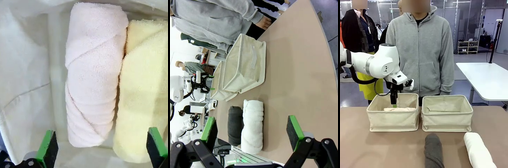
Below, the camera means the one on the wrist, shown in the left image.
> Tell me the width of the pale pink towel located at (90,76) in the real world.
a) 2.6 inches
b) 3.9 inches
a
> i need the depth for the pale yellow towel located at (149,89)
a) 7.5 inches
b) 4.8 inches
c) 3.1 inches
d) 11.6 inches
a
